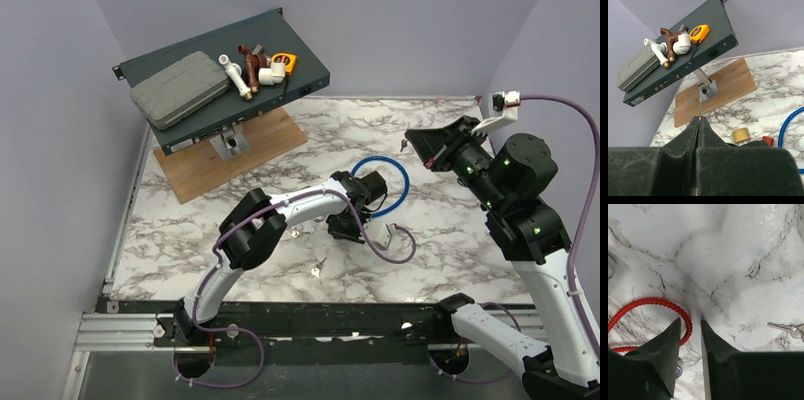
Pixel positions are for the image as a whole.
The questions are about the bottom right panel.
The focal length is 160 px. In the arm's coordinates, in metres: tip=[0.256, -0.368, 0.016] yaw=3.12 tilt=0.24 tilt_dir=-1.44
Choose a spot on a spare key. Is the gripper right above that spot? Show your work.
Spare key: at (782, 326)
Going straight down, the gripper lands at: (690, 324)
Offset right in the picture ~ 0.087 m
Offset up in the picture ~ -0.004 m
Picture right, in the arm's axes = (cos(yaw), sin(yaw)) = (cos(3.12), sin(3.12)) = (-1.000, 0.022)
Picture up, in the arm's axes = (-sin(yaw), cos(yaw)) = (-0.022, -1.000)
Move = offset right * picture right + offset up * picture up = 0.087 * (-1.000, 0.022) + (-0.004) * (-0.022, -1.000) = (-0.087, 0.006) m
Target = tip + move = (0.256, -0.368) + (-0.087, 0.006) = (0.169, -0.362) m
Distance to move = sqrt((-0.087)**2 + 0.006**2) = 0.087 m
Lined up (within 0.02 m)? 0.087 >= 0.02, so no
